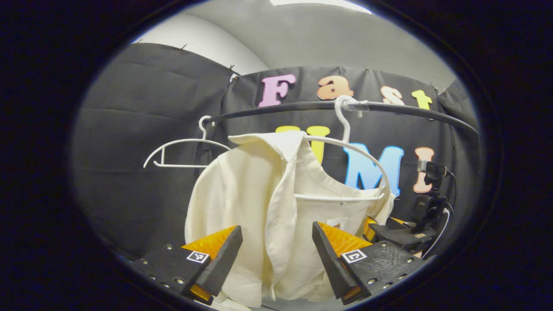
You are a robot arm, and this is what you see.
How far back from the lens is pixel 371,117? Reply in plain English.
About 70.6 cm.
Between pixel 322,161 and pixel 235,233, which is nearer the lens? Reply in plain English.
Closer: pixel 235,233
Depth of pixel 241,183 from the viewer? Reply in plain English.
I'd estimate 16.1 cm.
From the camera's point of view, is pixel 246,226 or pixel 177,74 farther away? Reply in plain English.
Pixel 177,74 sits farther back.
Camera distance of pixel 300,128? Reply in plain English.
86.3 cm, roughly.
